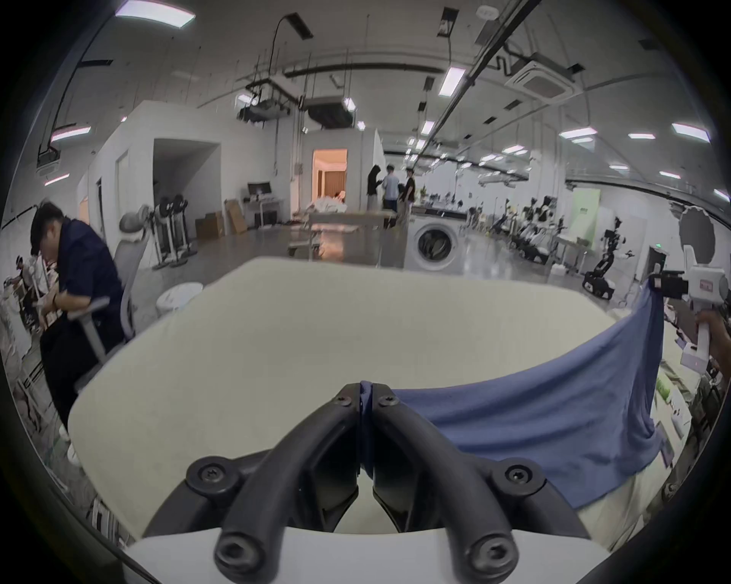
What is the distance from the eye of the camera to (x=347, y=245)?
3894 mm

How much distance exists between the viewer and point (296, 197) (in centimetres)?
630.8

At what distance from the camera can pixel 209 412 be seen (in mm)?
288

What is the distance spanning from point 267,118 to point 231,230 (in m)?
3.60

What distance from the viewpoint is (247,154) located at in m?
4.54

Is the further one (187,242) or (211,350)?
(187,242)

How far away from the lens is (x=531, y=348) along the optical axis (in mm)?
504

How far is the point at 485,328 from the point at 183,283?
10.020 feet

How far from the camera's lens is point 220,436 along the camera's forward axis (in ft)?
0.83

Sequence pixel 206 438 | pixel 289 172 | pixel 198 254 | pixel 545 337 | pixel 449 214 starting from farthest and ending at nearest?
pixel 289 172 → pixel 198 254 → pixel 449 214 → pixel 545 337 → pixel 206 438

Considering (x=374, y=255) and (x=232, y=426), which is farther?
(x=374, y=255)

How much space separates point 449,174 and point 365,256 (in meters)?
5.66

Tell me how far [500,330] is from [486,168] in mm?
8442

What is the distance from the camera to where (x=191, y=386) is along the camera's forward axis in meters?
0.33

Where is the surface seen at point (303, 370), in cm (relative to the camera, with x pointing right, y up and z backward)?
(-13.3, -16.6, -42.9)

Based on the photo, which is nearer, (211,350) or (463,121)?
(211,350)

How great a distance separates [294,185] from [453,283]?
6.67 metres

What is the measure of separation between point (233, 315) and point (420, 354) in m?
0.55

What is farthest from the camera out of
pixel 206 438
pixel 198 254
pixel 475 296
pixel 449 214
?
pixel 198 254

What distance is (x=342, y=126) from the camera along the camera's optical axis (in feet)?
17.65

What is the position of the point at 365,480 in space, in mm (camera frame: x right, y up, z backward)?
(-1, -223, -191)

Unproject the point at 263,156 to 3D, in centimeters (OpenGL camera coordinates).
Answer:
(-307.7, 406.7, -516.1)

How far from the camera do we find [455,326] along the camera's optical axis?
1.999ft
